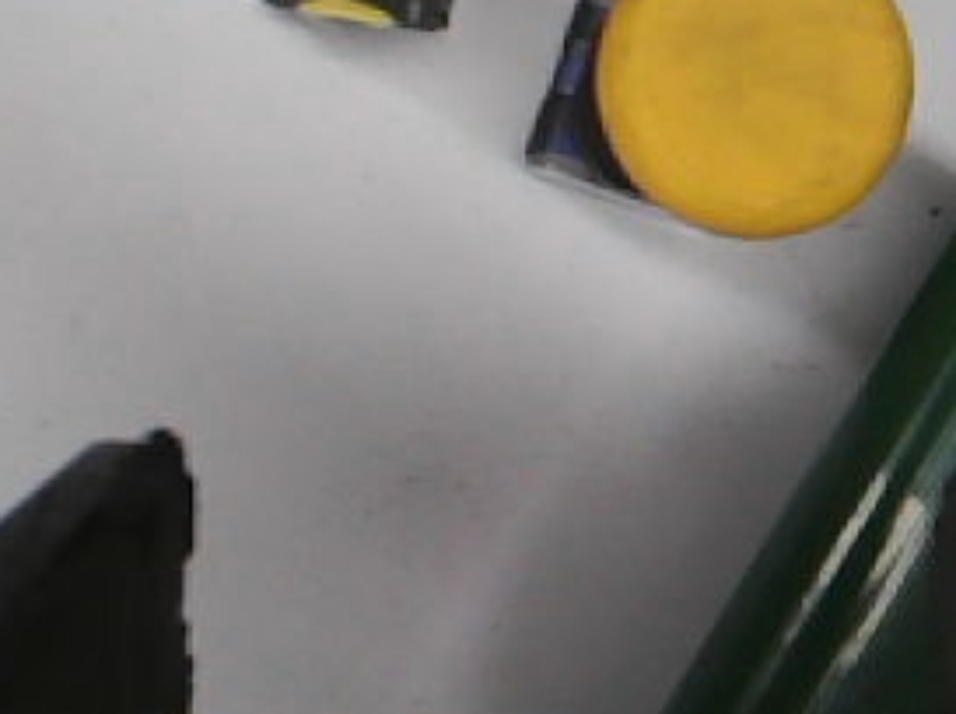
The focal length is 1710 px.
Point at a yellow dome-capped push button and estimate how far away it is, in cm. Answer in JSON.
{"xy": [758, 68], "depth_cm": 20.4}
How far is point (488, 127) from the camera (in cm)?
27.6
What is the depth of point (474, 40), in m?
0.276
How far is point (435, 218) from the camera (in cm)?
27.4
